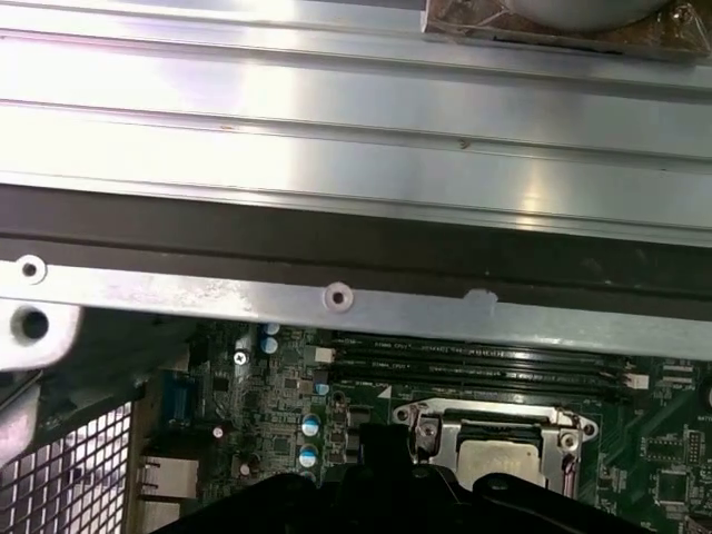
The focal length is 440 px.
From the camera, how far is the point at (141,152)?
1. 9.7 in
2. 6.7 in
1. 9.7 in
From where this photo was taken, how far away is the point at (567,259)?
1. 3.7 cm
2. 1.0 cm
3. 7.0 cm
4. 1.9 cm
3. 7.0 cm
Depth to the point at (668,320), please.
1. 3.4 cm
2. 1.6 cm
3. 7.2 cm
3. 7.2 cm
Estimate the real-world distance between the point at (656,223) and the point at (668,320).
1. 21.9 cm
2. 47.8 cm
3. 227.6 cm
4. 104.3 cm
1. 21.9 cm
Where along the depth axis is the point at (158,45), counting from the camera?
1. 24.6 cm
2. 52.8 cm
1. 24.6 cm
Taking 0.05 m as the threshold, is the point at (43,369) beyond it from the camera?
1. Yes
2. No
1. Yes
